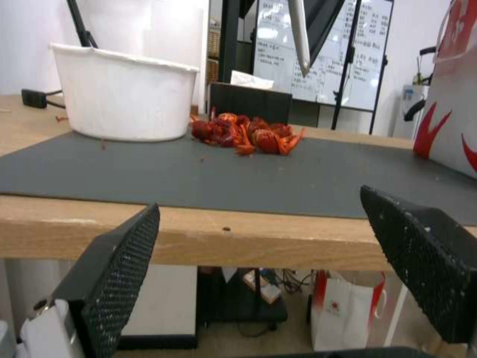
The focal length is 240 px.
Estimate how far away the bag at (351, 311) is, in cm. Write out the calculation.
Actual span ≈ 26.9 cm
Edge pixels: (311, 310), (376, 312)
Span in pixels = sqrt((376 - 311)^2 + (312 - 310)^2) = 65 px
Distance from the camera = focal length * actual span / span in pixels = 240 * 26.9 / 65 = 99.3 cm
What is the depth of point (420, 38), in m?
2.628
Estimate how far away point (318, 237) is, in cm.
18.4
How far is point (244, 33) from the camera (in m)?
2.568
